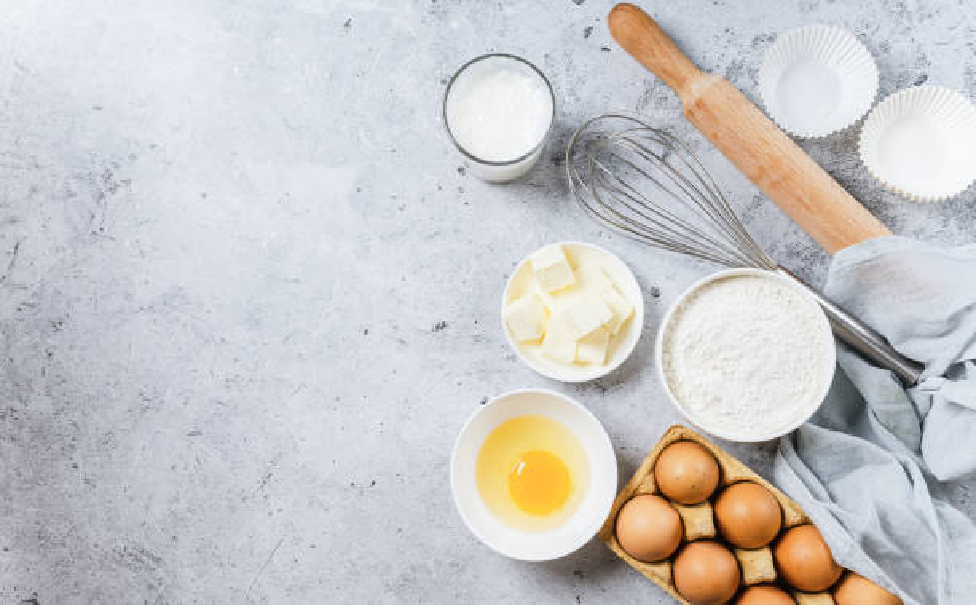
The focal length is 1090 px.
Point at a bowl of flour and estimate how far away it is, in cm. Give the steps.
Position in the image: (745, 355)
Edges: (659, 329), (831, 380)
Size in pixels = sqrt((831 - 659)^2 + (380 - 329)^2) = 179 px
Actual size ≈ 11.7 cm
Distance = focal length * actual size / size in pixels = 1090 * 11.7 / 179 = 71.2 cm
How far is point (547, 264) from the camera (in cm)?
72.1
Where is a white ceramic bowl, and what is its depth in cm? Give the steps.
Position in the image: (705, 420)
Edges: (667, 313), (817, 407)
Size in pixels = sqrt((817 - 667)^2 + (407 - 313)^2) = 177 px
Actual size ≈ 11.4 cm
Distance = focal length * actual size / size in pixels = 1090 * 11.4 / 177 = 70.2 cm
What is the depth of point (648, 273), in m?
0.759
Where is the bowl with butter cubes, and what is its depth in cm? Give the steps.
Position in the image: (573, 312)
Edges: (506, 284), (640, 336)
Size in pixels = sqrt((640 - 506)^2 + (336 - 284)^2) = 144 px
Actual size ≈ 9.6 cm
Distance = focal length * actual size / size in pixels = 1090 * 9.6 / 144 = 72.7 cm
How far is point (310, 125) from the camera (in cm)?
77.5
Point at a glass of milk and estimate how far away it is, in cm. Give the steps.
Position in the image: (499, 115)
Edges: (496, 53), (503, 181)
Size in pixels = sqrt((503 - 496)^2 + (181 - 53)^2) = 128 px
Actual size ≈ 8.5 cm
Distance = focal length * actual size / size in pixels = 1090 * 8.5 / 128 = 72.4 cm
